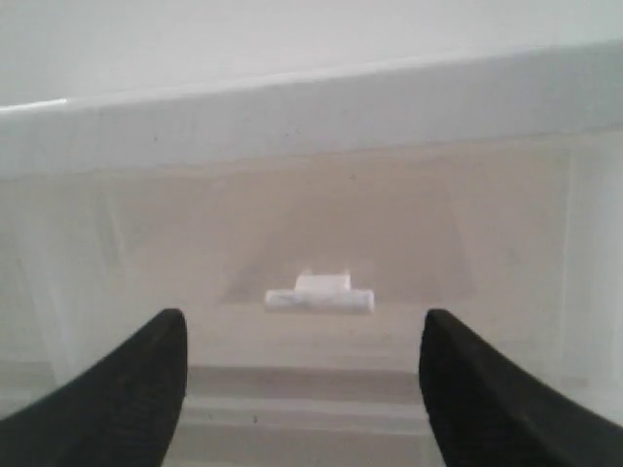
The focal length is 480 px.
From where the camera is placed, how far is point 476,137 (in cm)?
10.9

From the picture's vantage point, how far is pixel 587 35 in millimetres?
313

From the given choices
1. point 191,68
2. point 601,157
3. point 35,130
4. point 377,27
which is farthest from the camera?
point 191,68

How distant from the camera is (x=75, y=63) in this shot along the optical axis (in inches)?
16.13

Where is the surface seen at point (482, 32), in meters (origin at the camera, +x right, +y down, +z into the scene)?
(0.116, -0.122, 0.327)

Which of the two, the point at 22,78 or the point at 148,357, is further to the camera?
the point at 22,78

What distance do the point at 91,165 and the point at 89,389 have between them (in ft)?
0.243

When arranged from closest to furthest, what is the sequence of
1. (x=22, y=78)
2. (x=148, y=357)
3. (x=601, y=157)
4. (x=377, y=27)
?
1. (x=148, y=357)
2. (x=601, y=157)
3. (x=377, y=27)
4. (x=22, y=78)

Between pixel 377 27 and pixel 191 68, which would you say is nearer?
pixel 377 27

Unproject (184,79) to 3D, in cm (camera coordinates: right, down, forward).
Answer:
(-10.2, -10.9, 39.0)

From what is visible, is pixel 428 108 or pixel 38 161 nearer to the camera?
pixel 428 108

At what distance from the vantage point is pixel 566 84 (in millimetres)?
103

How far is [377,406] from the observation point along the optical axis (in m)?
0.153

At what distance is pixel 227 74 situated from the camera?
38.1cm

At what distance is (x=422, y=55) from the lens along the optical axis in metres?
0.340

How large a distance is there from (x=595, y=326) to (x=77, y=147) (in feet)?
0.490

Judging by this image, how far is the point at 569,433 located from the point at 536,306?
0.071 metres

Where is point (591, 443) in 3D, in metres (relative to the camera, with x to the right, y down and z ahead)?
(0.038, 0.031, 0.065)

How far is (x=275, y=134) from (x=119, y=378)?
65mm

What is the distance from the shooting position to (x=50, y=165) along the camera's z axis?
0.451 feet

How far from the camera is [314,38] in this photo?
354 millimetres

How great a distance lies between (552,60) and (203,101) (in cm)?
8.1

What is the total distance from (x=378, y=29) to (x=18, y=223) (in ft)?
0.888
